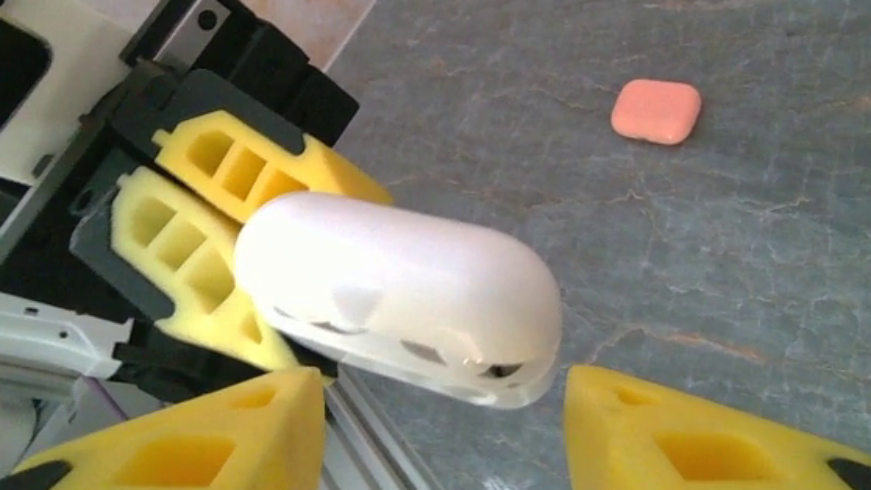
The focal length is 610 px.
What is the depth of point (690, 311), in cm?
36.9
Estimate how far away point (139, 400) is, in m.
0.670
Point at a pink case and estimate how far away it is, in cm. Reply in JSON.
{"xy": [657, 111], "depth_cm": 42.3}
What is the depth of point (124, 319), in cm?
18.8
